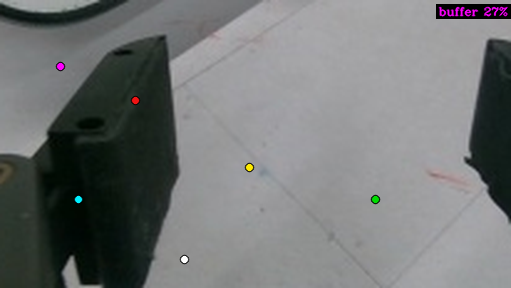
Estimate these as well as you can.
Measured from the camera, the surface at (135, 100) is 90 mm away.
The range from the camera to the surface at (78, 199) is 84 mm.
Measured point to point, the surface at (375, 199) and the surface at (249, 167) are 40 mm apart.
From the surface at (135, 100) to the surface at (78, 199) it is 18 mm.
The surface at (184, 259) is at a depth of 156 mm.
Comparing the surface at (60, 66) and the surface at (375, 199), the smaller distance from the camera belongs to the surface at (375, 199).
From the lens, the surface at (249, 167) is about 170 mm away.
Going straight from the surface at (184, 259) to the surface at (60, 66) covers 84 mm.
